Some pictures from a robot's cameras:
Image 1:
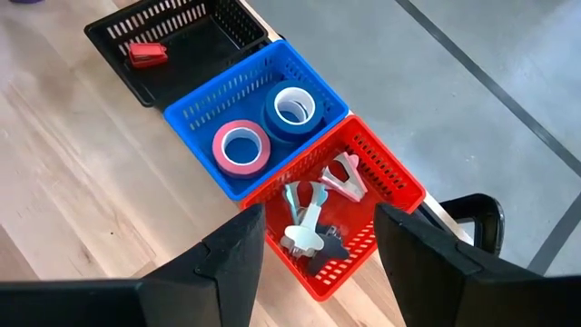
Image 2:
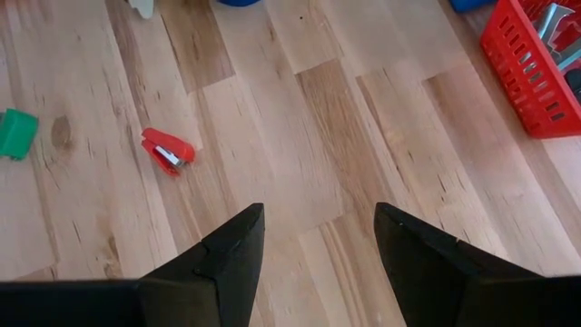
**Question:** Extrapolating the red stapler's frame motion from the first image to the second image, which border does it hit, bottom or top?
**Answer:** bottom

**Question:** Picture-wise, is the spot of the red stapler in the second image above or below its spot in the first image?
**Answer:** below

